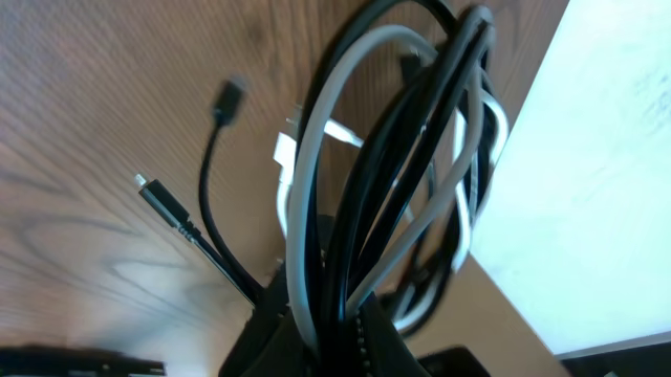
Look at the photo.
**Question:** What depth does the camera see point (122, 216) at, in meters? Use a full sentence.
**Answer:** Point (122, 216) has a depth from the camera of 0.309 m.

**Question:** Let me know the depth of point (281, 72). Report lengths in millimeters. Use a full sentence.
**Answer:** The z-distance from the camera to point (281, 72) is 274 mm.

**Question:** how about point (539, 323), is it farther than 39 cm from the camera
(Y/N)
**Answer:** Y

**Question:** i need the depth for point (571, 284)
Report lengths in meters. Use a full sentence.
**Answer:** From the viewpoint of this photo, point (571, 284) is 0.642 m away.

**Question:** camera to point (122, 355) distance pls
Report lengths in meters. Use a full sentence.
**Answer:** The camera is separated from point (122, 355) by 0.523 m.

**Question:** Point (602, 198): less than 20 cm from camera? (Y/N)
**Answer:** N

